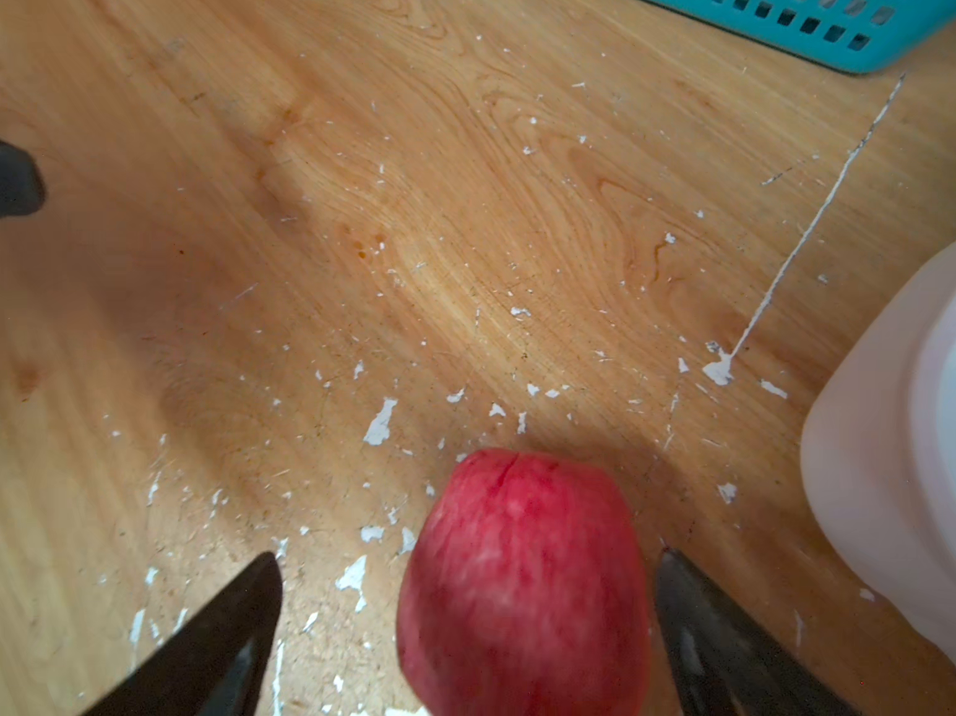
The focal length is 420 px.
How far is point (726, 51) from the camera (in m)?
0.215
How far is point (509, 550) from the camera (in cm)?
10.0
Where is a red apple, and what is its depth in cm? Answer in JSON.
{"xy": [521, 619], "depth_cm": 9.3}
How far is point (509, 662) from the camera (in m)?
0.091
